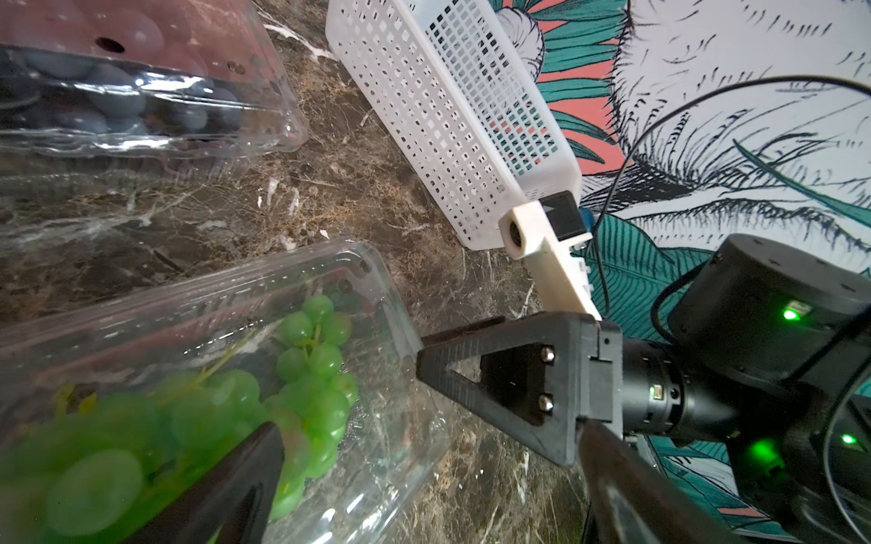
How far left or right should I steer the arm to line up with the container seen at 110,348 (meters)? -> Left: 0.147 meters
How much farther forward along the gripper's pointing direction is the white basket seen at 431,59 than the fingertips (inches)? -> 8.8 inches
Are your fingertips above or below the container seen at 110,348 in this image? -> Below
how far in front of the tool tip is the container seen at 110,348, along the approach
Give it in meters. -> 0.047 meters
